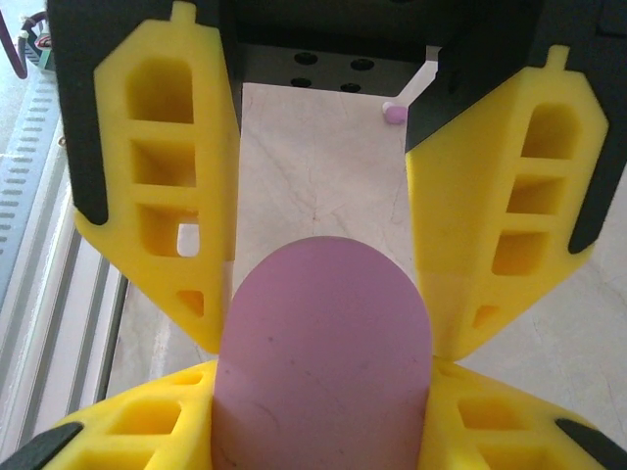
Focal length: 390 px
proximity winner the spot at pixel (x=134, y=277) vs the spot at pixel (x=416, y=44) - The spot at pixel (x=134, y=277).
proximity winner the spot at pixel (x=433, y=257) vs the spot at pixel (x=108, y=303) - The spot at pixel (x=433, y=257).
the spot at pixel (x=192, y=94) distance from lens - 7 centimetres.
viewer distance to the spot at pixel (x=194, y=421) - 6 centimetres.
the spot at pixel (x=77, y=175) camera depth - 6 centimetres.
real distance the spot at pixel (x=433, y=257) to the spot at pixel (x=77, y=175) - 8 centimetres.
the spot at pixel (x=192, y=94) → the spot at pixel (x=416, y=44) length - 6 centimetres.
